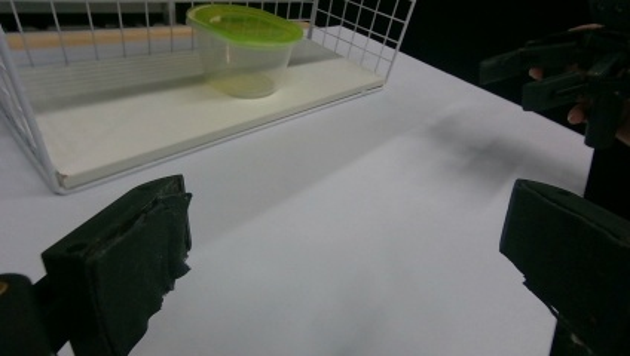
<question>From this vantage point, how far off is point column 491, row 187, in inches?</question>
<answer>12.6 in</answer>
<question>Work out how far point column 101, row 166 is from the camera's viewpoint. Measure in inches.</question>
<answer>8.2 in</answer>
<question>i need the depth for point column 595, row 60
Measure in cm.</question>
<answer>28.8 cm</answer>
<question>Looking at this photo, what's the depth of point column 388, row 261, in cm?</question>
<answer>21.8 cm</answer>
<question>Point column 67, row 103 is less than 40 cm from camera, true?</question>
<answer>Yes</answer>
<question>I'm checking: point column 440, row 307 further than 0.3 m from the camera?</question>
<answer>No</answer>
